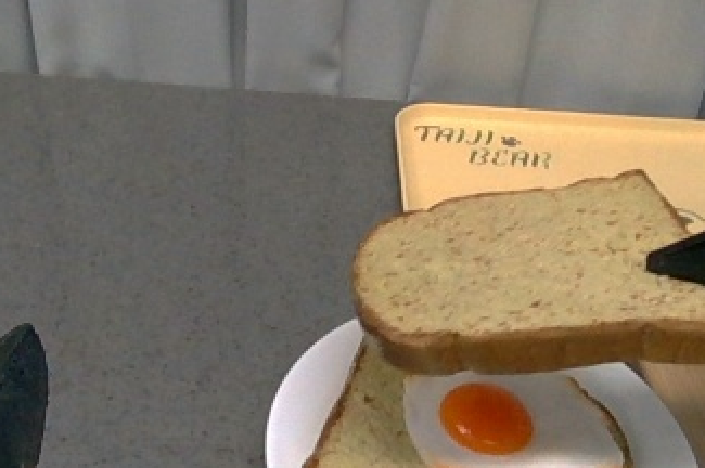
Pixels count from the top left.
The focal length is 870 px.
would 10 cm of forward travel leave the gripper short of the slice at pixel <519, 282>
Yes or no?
yes
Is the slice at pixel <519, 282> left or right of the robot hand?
right
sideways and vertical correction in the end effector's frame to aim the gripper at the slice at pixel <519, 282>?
right 6.6 cm / down 12.6 cm
